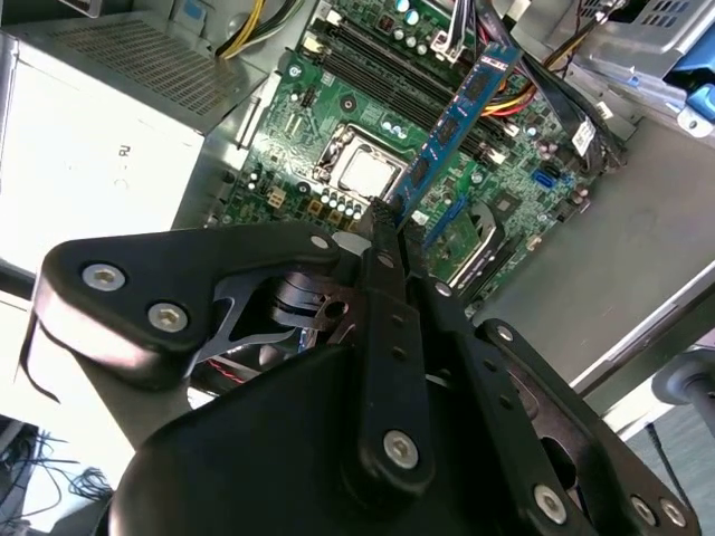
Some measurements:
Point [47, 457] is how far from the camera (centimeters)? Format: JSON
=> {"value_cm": 186.6}
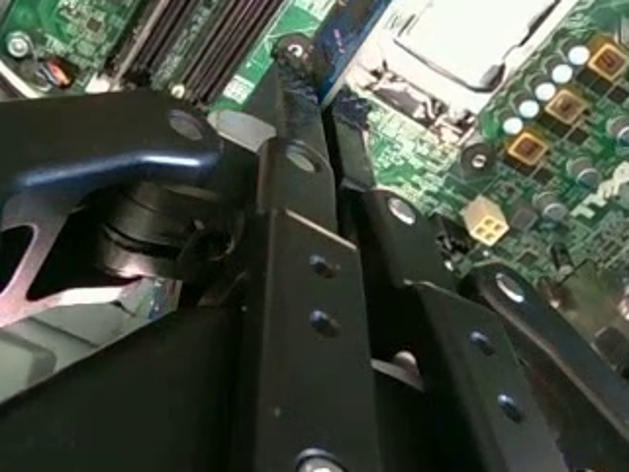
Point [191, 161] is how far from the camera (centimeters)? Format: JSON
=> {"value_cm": 10.7}
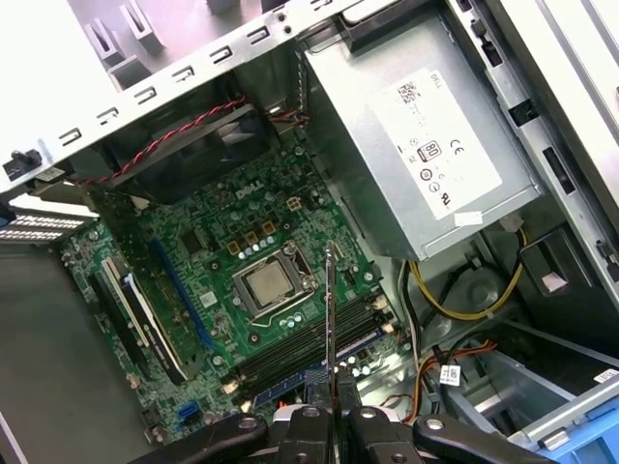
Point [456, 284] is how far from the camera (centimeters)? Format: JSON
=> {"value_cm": 36.0}
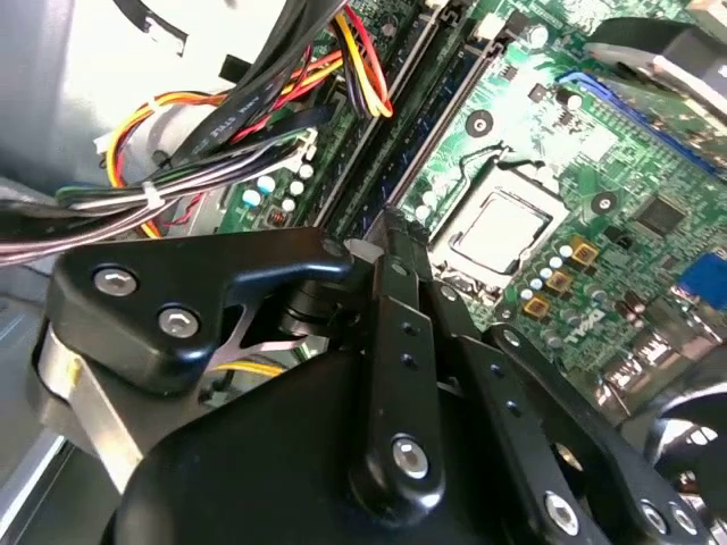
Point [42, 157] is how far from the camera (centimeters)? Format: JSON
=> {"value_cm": 21.3}
